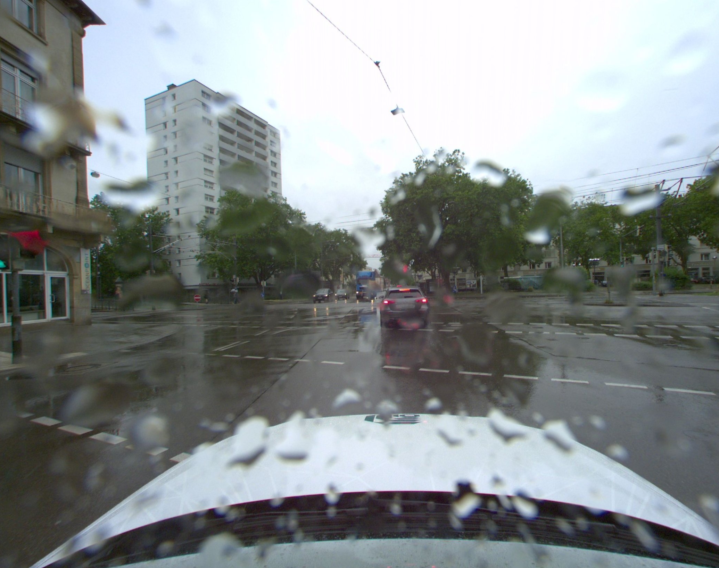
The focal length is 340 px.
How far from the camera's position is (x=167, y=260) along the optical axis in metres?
77.7

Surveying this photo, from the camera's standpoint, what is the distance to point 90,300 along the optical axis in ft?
58.9

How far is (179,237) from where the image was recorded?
249 ft

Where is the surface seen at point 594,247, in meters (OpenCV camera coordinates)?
(40.77, -6.28, 55.02)

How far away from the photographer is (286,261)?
2483 inches

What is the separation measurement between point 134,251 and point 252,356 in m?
69.6

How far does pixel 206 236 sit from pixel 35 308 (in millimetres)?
54135

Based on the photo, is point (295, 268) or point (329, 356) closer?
point (329, 356)

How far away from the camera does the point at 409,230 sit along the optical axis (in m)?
42.9

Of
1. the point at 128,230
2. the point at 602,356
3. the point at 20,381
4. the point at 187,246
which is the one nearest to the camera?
the point at 602,356

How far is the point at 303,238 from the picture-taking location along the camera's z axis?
231 feet

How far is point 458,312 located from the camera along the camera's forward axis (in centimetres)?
1620

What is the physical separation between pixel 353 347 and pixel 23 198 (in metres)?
16.4

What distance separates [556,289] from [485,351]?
36.7 meters

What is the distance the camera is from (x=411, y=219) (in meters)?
42.8

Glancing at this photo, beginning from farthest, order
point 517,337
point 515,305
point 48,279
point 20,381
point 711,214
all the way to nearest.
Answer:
point 711,214 > point 48,279 > point 515,305 > point 517,337 > point 20,381

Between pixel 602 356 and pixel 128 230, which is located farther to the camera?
pixel 128 230

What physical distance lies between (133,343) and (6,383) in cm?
504

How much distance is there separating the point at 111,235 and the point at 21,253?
1038 centimetres

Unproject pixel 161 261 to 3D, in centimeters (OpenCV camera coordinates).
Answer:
(-4129, -459, 7509)

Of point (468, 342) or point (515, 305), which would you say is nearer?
point (468, 342)

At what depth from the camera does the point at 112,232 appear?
18.4 m

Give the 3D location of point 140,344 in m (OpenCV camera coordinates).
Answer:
(-7.12, 1.98, 11.74)
